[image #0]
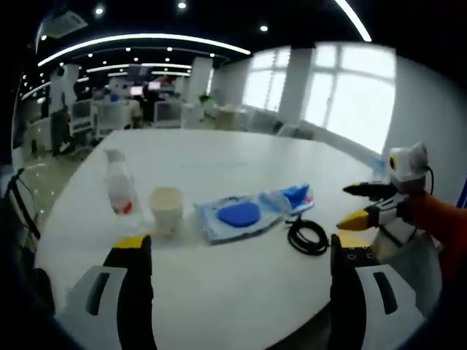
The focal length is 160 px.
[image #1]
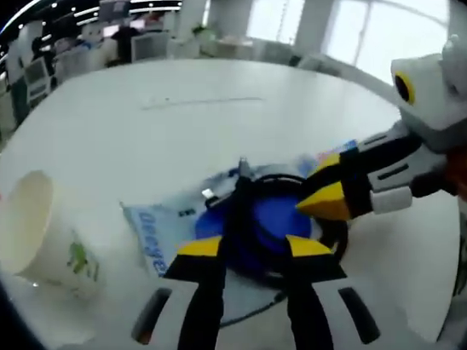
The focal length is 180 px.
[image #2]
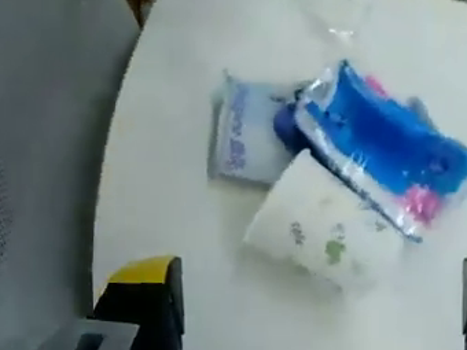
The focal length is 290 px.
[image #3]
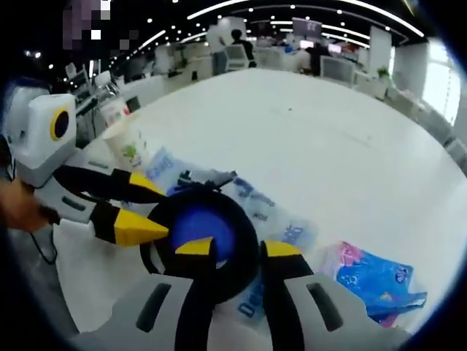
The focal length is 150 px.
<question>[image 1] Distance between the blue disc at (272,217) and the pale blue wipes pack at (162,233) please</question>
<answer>Around 0.1 metres</answer>
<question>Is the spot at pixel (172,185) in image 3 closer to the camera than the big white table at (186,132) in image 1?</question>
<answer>Yes</answer>
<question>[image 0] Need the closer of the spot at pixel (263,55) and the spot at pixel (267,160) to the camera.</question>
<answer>The spot at pixel (267,160)</answer>
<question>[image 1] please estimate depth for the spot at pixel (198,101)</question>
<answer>Around 0.3 metres</answer>
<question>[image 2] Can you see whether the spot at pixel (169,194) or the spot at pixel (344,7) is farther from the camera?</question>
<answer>The spot at pixel (344,7)</answer>
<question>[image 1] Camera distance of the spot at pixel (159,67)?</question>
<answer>Around 0.6 metres</answer>
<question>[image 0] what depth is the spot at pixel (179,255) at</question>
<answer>Around 0.2 metres</answer>
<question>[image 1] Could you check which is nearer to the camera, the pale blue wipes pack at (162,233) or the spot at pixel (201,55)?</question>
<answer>The pale blue wipes pack at (162,233)</answer>
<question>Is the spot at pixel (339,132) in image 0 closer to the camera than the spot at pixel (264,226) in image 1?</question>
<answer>No</answer>
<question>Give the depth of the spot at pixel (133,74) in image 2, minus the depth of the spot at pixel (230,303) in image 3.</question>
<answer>0.2 metres</answer>
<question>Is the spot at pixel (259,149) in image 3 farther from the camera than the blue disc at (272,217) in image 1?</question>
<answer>Yes</answer>
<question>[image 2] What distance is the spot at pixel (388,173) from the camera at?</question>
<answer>Around 0.2 metres</answer>
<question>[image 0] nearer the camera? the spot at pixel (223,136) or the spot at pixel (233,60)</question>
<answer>The spot at pixel (223,136)</answer>
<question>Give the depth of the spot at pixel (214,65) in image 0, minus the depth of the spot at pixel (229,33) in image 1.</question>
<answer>1.4 metres</answer>
